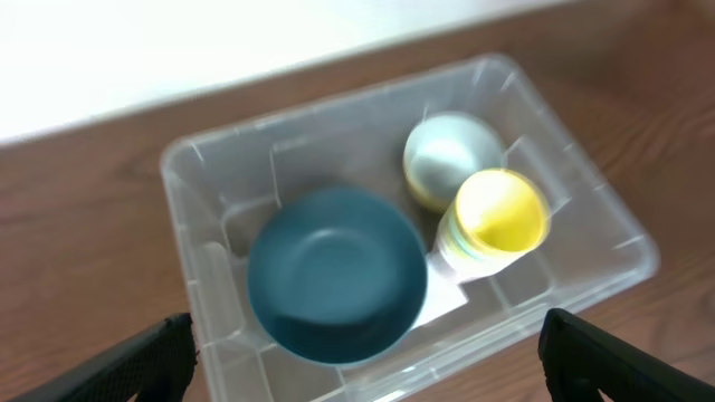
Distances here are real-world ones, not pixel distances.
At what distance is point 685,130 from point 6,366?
0.938 metres

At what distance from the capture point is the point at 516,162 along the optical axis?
42.4 cm

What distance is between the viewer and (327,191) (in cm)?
36.5

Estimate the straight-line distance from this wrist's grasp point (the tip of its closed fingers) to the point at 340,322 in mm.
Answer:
274

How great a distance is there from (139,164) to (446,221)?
410 millimetres

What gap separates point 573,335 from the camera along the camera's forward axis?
0.075 metres

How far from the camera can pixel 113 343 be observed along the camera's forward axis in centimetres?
38.5

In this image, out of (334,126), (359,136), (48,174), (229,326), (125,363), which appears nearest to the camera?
(125,363)

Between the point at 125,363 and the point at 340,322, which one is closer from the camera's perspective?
the point at 125,363

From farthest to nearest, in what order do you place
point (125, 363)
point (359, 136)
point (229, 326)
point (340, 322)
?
point (359, 136) → point (340, 322) → point (229, 326) → point (125, 363)

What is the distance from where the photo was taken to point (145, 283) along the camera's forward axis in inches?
16.35

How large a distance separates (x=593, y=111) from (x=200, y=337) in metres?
0.623

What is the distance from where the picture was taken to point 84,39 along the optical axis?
0.415 meters

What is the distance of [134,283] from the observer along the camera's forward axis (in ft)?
1.360

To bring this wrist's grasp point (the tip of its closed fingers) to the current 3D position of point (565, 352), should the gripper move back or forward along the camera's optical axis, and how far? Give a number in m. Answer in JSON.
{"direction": "back", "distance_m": 0.018}

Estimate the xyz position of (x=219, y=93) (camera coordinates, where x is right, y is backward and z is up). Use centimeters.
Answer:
(-21.3, -54.3, 16.4)

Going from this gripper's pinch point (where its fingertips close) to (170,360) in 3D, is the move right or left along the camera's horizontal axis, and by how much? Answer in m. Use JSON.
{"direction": "left", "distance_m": 0.044}

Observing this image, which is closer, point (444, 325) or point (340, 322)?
point (340, 322)

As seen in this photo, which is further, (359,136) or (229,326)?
(359,136)

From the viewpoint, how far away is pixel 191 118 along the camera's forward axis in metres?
0.520

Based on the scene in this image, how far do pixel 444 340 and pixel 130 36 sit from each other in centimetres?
51.3

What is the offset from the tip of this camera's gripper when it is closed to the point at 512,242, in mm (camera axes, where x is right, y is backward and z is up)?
(131, -217, -1)

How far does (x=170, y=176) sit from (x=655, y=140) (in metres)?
0.666

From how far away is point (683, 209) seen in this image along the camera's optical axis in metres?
0.499

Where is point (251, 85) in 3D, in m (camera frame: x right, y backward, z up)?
(-0.167, -0.553, 0.179)

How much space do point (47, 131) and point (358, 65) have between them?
1.489 feet

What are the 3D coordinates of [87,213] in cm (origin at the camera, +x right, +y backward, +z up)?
(-34.1, -44.8, -1.5)
